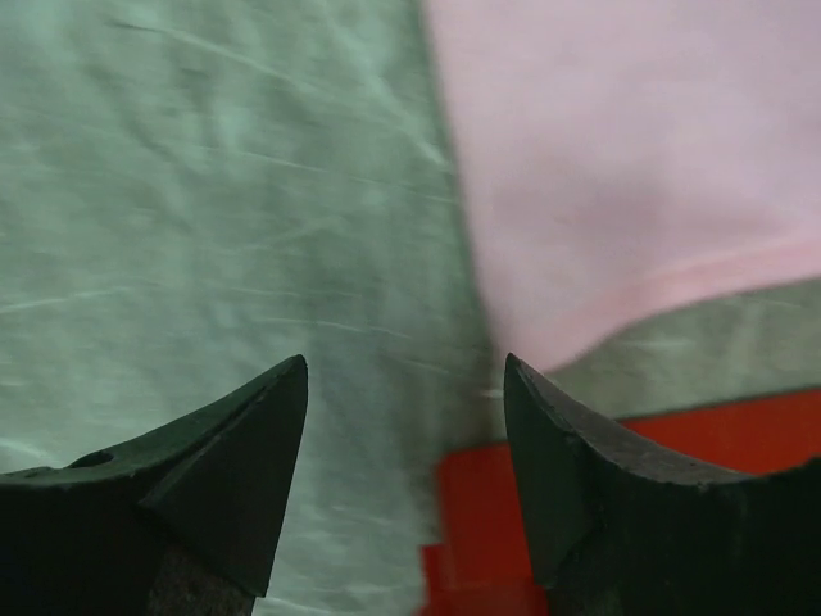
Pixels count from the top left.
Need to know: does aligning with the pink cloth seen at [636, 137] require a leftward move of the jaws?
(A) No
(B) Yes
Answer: A
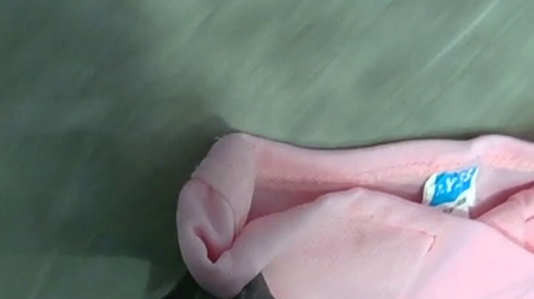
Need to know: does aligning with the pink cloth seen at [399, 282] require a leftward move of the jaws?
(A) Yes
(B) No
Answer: B
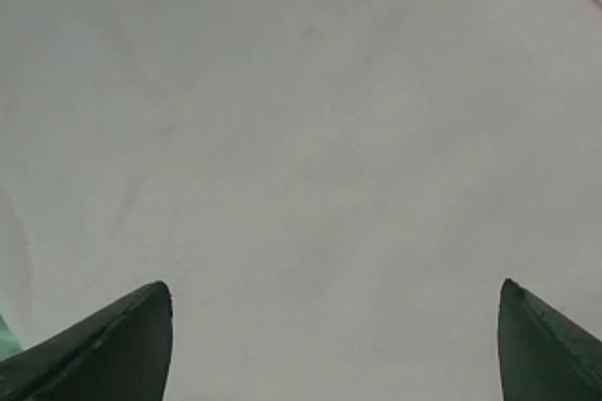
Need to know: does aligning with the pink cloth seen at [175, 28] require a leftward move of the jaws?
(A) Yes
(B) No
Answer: A
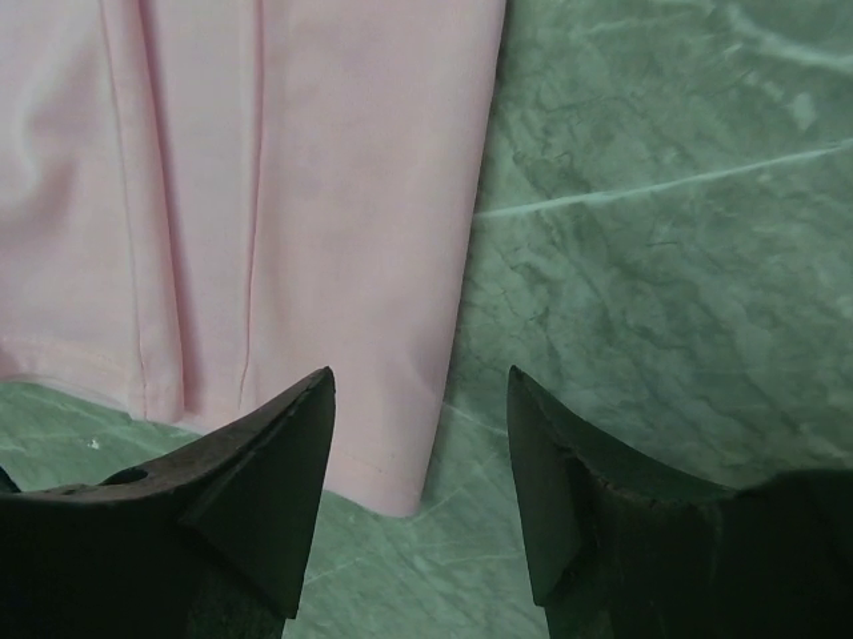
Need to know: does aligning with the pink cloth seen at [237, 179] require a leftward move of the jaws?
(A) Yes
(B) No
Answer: A
